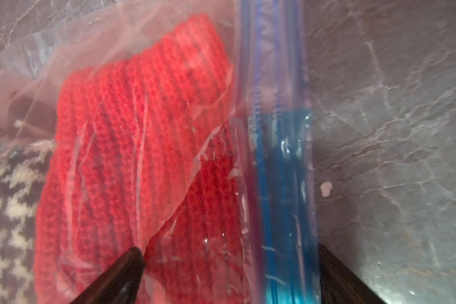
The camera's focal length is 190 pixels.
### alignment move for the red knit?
Left: 0.042 metres, up: 0.062 metres

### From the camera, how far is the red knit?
0.092 metres

